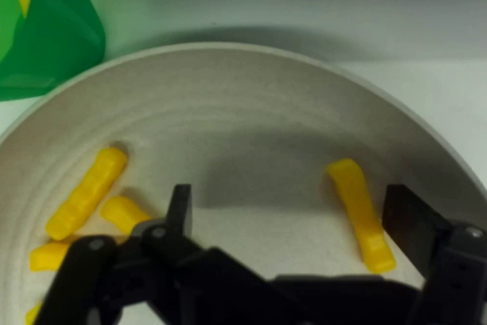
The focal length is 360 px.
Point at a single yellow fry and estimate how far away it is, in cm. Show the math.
Pixel: (361, 213)
Edge pixels: (340, 160), (385, 272)
Apparent size = √((385 - 340)² + (272 - 160)²) = 121 px
Physical size ≈ 5.6 cm
Depth = focal length · physical size / apparent size = 360 · 5.6 / 121 = 16.7 cm
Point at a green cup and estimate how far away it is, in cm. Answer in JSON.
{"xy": [64, 43], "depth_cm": 13.5}
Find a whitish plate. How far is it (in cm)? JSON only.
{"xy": [216, 55], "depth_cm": 14.4}
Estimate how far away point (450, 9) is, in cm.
16.4
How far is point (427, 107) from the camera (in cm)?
16.7
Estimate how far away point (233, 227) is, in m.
0.177
